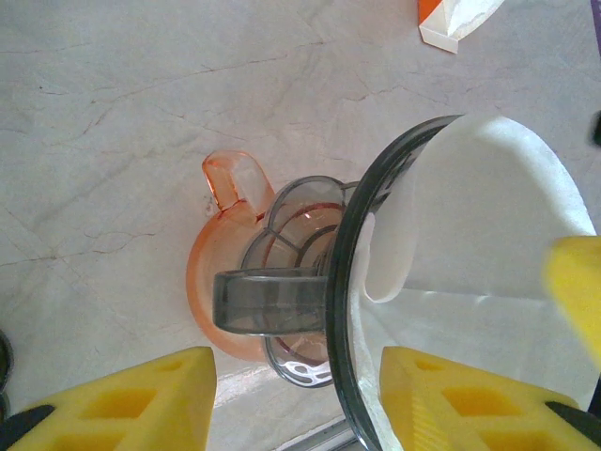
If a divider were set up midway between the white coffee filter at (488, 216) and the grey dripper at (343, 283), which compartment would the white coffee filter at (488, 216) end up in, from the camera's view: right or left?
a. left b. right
b
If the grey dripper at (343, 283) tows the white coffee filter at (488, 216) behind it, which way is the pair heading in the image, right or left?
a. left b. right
a
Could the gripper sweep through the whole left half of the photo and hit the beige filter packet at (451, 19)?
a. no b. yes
a
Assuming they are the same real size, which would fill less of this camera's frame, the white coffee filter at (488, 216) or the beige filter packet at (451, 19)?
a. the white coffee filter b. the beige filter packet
b
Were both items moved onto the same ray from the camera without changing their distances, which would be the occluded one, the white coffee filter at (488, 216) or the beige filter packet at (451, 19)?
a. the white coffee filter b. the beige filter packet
b
